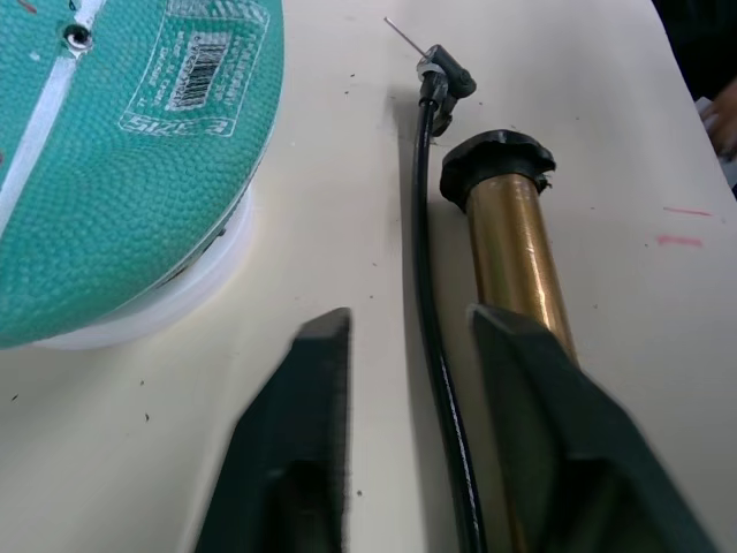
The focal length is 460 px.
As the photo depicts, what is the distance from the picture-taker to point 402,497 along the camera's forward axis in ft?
0.432

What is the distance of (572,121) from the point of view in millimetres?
241

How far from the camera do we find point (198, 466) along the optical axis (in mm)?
132

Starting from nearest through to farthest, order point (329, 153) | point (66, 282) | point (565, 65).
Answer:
point (66, 282), point (329, 153), point (565, 65)

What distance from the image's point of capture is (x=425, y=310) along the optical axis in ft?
0.535

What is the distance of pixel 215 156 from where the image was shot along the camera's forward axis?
0.363ft

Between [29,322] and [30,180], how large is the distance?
1.20 inches

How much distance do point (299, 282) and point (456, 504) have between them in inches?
3.55

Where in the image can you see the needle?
[400,32]

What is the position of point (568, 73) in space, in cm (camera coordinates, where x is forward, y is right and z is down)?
(26.6, 11.8, -11.9)

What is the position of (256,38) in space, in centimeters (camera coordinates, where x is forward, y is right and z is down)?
(13.0, -3.2, -6.8)

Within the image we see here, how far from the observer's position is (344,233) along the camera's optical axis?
0.183 m

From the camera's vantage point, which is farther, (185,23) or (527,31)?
(527,31)

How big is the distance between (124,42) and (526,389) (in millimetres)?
127

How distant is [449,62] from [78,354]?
0.197 m

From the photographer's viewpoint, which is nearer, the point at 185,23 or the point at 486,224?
the point at 185,23

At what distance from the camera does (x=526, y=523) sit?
73mm

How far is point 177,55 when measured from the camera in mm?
123
